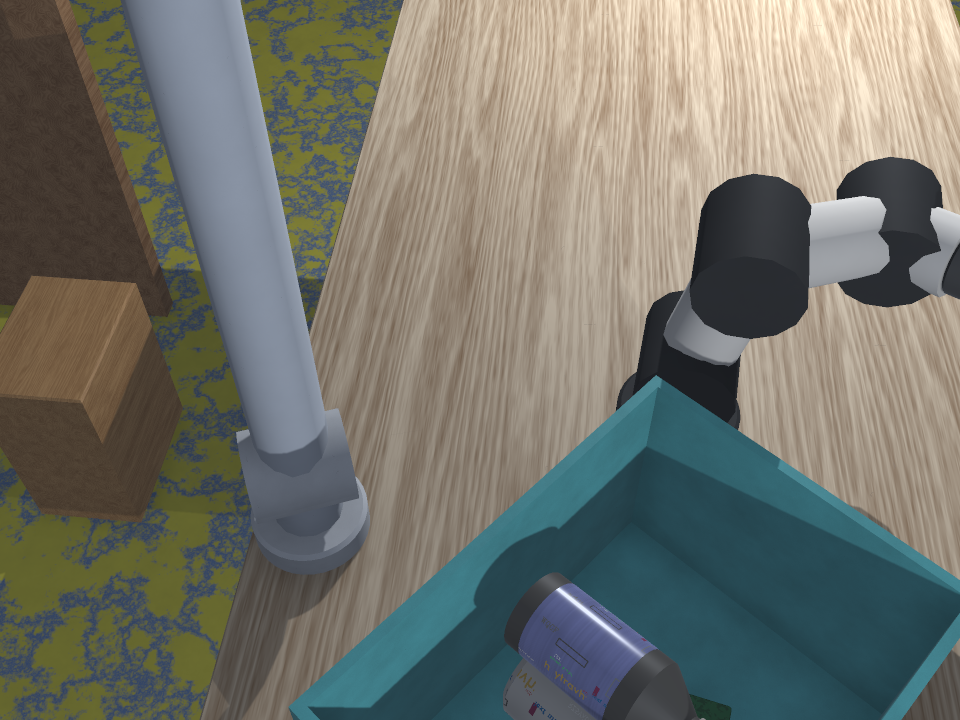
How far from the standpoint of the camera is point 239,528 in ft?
6.707

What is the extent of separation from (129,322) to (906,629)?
1.517m

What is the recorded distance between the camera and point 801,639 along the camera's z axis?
928 mm

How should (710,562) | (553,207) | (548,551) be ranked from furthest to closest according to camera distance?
(553,207), (710,562), (548,551)

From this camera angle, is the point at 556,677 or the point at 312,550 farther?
the point at 312,550

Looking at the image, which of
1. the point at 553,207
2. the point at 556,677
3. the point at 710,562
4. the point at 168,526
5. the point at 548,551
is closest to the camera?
the point at 556,677

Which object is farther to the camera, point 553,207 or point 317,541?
point 553,207

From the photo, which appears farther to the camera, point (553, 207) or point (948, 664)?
point (553, 207)

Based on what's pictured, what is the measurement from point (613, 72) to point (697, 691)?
3.126 feet

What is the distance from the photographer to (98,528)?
204.7 centimetres

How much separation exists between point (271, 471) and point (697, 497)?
38.0 cm

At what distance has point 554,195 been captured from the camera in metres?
1.357

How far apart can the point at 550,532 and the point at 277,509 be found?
0.247 meters

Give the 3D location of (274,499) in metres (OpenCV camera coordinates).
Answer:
(-0.183, 0.124, 0.912)

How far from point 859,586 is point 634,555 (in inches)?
9.44

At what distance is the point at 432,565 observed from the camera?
1.005 meters

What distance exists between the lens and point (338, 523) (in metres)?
0.996

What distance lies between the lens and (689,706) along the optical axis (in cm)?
72.1

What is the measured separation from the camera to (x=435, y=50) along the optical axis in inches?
62.04

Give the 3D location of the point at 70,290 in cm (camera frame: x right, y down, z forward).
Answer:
(-76.6, -13.0, 192.1)

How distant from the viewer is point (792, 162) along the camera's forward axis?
1397 millimetres

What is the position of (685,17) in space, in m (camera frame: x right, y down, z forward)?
(0.326, -0.544, 1.630)

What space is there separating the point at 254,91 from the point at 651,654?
471 mm
